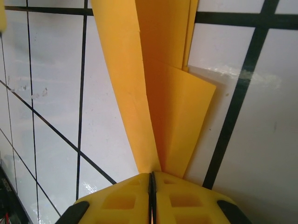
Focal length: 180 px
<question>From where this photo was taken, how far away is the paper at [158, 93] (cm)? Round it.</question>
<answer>8cm</answer>
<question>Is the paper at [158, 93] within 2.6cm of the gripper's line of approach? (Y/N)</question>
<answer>N</answer>
